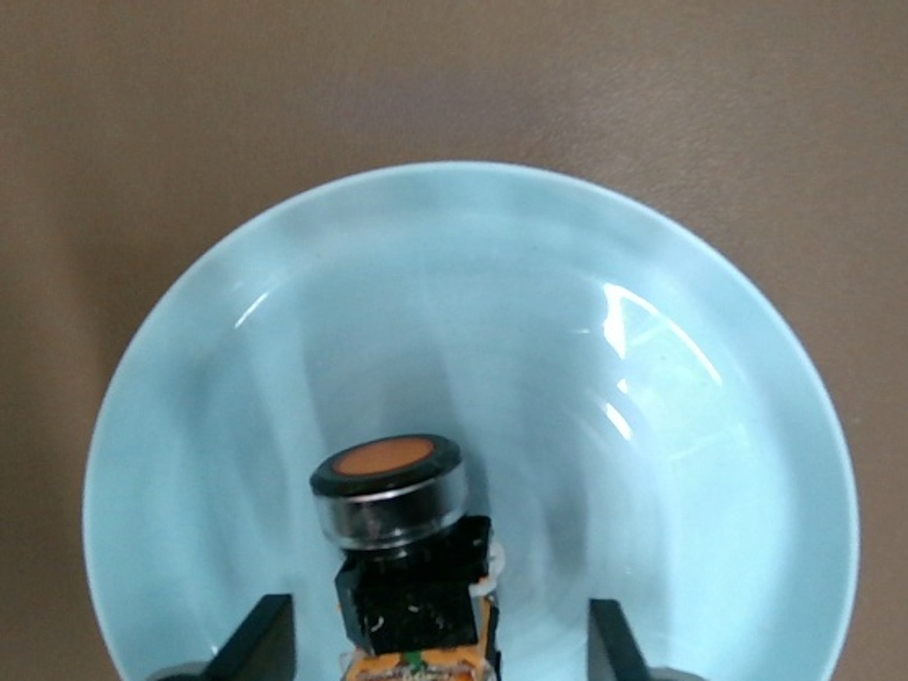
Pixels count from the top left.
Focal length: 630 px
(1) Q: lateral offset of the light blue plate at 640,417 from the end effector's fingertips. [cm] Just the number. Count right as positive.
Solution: 4.9
